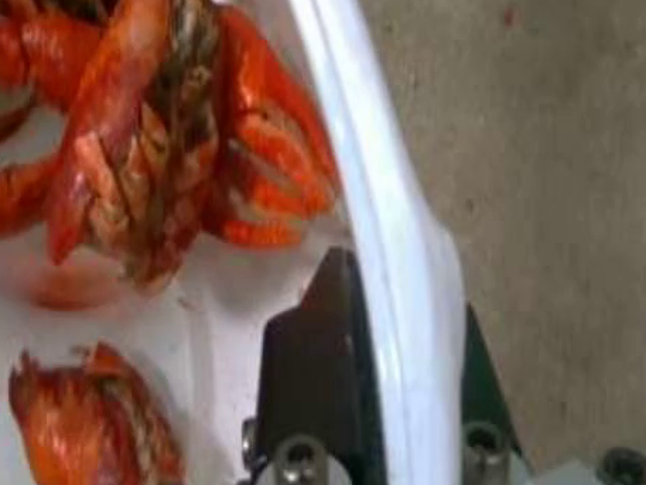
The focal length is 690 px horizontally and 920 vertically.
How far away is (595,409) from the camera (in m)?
0.695

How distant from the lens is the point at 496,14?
67.6cm

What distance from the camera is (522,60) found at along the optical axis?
2.213 feet

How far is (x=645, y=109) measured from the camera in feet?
2.119

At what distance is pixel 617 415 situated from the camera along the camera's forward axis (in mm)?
687

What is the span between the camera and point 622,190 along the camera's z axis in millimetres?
659

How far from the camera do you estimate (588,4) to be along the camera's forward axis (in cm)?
65.1

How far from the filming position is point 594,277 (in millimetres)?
677

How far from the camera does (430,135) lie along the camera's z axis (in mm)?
708
